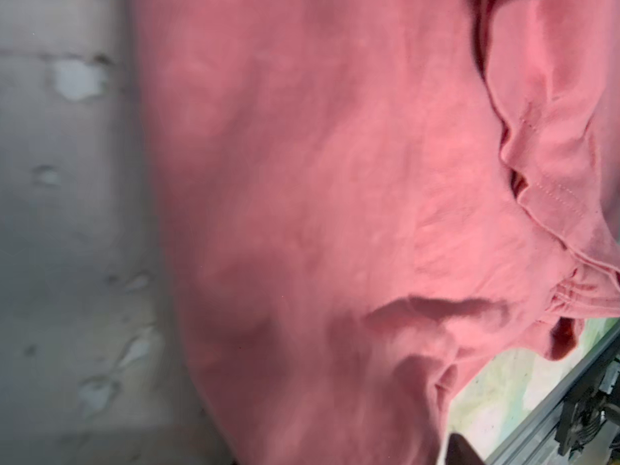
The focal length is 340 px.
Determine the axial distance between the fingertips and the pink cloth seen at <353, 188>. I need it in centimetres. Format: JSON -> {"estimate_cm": 1.3}
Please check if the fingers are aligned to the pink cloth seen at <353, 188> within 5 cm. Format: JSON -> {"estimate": false}
